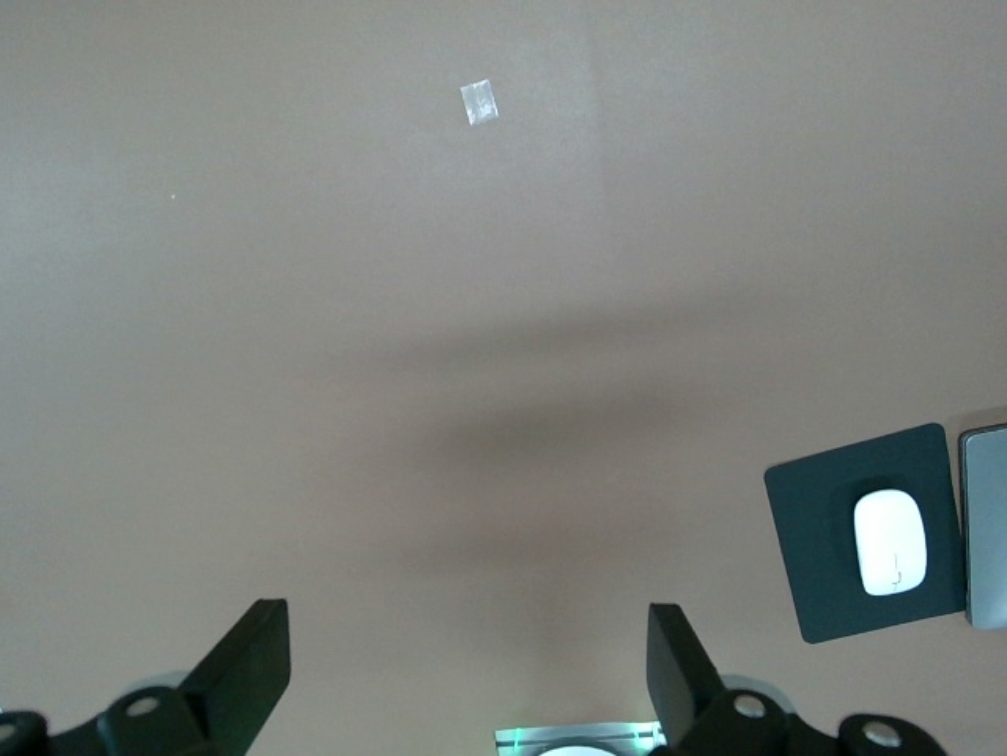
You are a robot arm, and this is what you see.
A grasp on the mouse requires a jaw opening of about 2.4 in.
